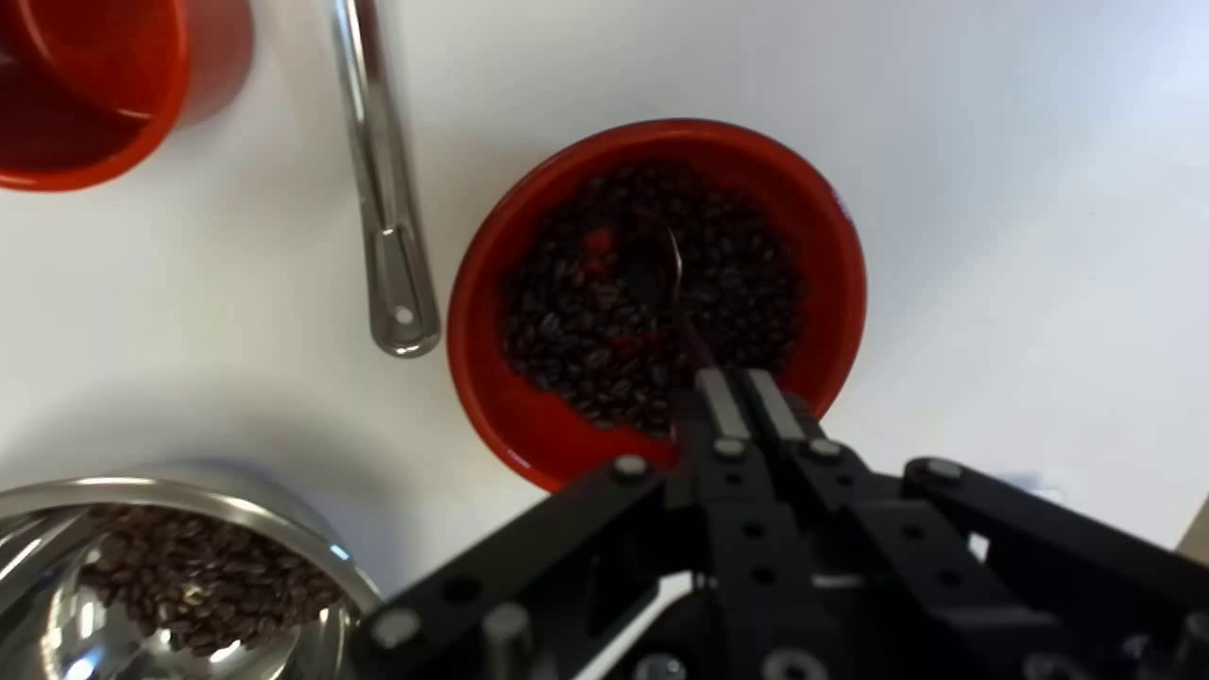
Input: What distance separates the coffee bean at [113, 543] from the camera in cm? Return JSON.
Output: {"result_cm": 32.2}
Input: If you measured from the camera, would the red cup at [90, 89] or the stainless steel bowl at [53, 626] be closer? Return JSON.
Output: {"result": "red cup"}
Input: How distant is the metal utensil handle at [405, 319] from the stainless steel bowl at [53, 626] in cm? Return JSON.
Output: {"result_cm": 20.8}
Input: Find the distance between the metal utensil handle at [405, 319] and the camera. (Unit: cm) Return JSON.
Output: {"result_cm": 30.1}
